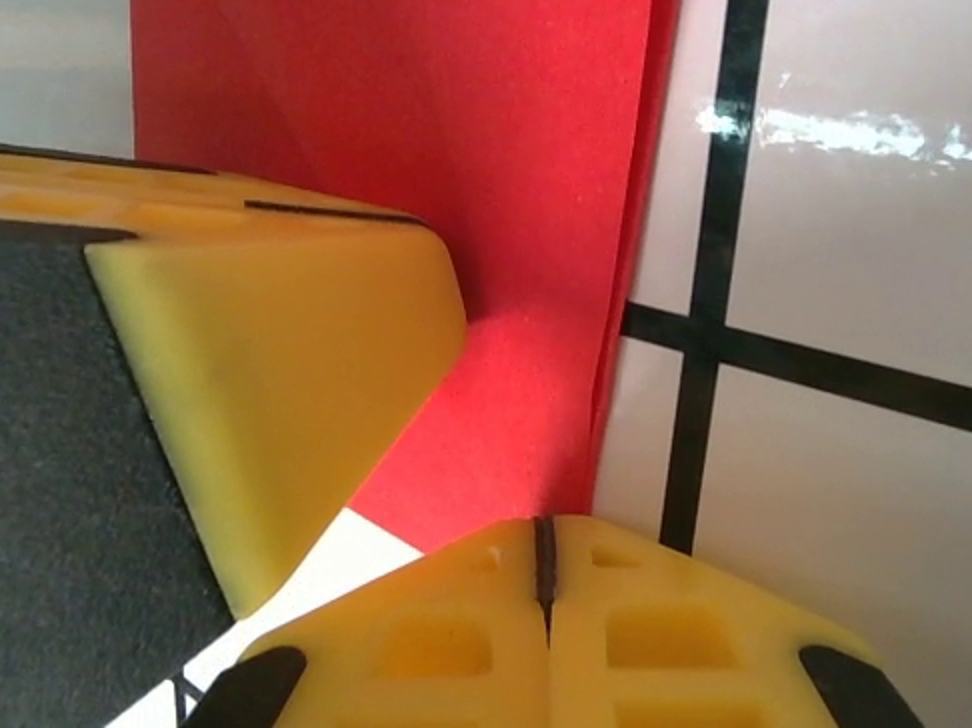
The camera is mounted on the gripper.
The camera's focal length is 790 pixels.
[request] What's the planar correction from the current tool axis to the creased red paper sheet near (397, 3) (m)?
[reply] 0.018 meters left, then 0.059 meters up
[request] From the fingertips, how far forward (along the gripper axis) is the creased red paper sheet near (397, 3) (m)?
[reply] 0.031 meters
